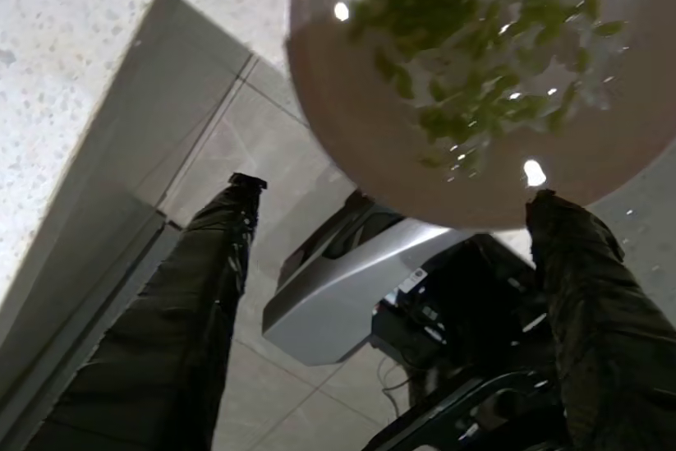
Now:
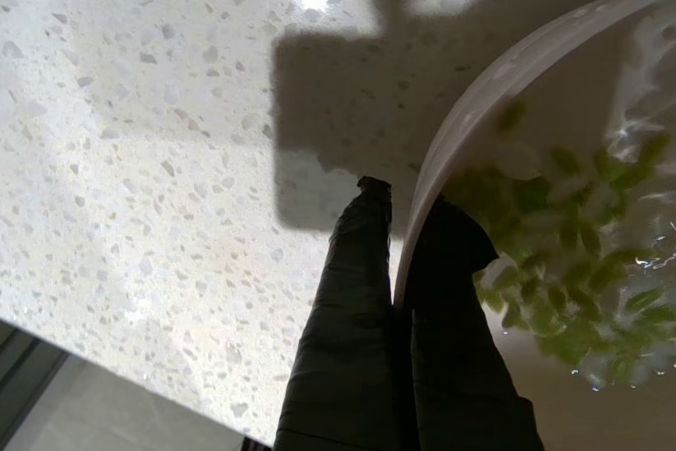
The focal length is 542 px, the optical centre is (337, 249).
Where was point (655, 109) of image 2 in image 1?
out of view
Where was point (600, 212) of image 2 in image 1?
out of view
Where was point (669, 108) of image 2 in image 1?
out of view
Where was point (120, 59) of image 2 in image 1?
out of view
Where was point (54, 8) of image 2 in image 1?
out of view
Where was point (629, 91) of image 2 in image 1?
out of view
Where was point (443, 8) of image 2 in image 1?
out of view
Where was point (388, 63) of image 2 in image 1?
out of view
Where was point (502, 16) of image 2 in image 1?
out of view
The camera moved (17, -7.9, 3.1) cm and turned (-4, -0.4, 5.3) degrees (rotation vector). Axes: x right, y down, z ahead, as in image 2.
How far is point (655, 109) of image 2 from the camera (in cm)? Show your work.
Match in image 1: out of view, so can't triangulate
Depth by eye ≈ 11.9 cm
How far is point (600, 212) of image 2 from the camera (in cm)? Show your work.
Match in image 1: out of view, so can't triangulate
Depth by eye ≈ 13.1 cm
